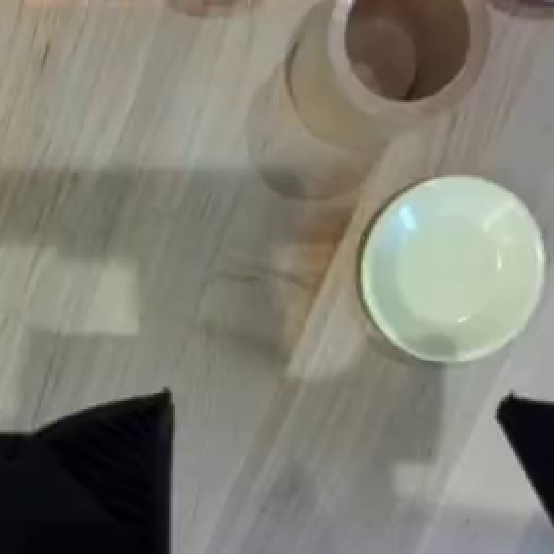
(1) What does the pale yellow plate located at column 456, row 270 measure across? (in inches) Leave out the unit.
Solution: 3.2
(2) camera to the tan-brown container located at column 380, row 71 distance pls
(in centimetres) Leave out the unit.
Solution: 30.0
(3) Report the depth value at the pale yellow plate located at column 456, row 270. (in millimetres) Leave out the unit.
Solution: 313
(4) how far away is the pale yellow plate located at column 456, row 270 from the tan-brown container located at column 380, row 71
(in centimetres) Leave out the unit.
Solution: 9.1
